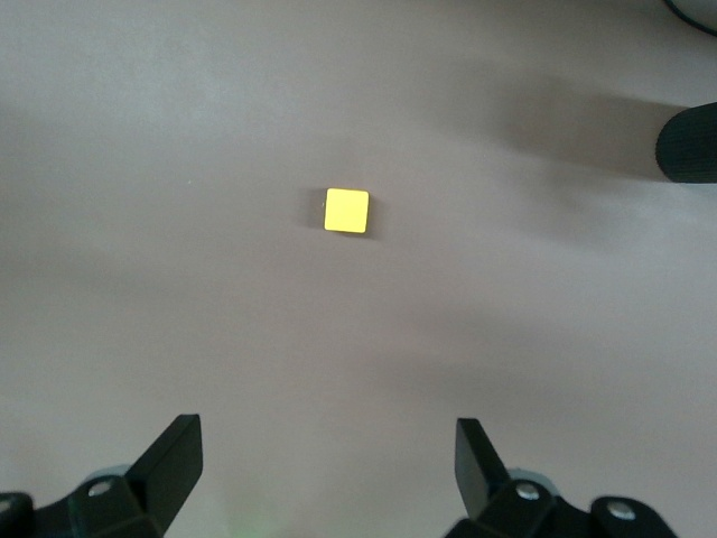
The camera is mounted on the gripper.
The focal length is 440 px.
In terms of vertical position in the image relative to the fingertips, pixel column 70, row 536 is further down.
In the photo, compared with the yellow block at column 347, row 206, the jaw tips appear lower.
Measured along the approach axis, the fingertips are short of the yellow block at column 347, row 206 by 15 in.
